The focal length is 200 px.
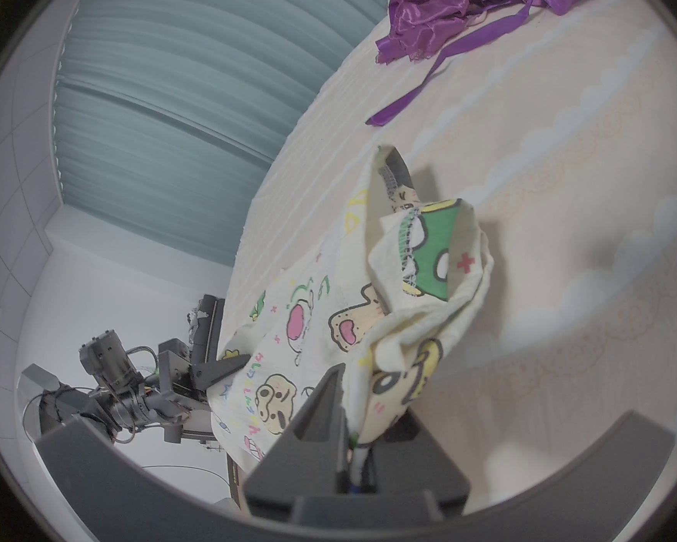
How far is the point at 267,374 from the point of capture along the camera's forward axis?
0.160 meters

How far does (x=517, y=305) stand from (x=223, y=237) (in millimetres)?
2450

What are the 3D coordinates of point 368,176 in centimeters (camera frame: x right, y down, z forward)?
(1.5, -4.7, 9.2)

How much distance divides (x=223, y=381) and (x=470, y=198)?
280mm

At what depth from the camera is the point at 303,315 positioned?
0.141 m

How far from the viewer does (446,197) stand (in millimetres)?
112

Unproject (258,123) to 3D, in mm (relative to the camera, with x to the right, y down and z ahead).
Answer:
(-596, -1057, 1183)

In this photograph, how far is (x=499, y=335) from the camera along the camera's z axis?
68 mm

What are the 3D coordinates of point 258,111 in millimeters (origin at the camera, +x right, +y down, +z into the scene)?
(-582, -1112, 1107)

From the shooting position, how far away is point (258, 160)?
1418 mm

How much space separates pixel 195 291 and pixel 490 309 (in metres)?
2.682

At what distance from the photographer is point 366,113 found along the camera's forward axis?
24.8 centimetres

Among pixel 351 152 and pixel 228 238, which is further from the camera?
pixel 228 238

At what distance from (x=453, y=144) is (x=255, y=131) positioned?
161.3 cm

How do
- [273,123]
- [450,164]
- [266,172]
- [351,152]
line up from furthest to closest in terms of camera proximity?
[266,172]
[273,123]
[351,152]
[450,164]

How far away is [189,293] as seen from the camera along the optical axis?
81.78 inches

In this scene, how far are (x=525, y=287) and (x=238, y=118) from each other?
1723mm

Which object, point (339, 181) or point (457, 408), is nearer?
point (457, 408)

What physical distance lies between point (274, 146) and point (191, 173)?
0.783m

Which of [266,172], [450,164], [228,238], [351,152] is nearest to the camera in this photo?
[450,164]

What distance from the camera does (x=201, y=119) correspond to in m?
1.052

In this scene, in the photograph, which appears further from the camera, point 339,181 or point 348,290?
point 339,181

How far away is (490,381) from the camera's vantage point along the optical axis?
0.214 ft
